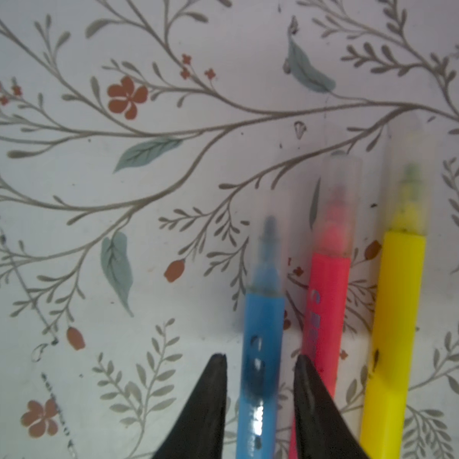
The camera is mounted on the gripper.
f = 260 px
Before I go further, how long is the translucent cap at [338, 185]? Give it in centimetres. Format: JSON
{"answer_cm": 4.1}
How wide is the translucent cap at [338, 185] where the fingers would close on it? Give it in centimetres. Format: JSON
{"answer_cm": 1.6}
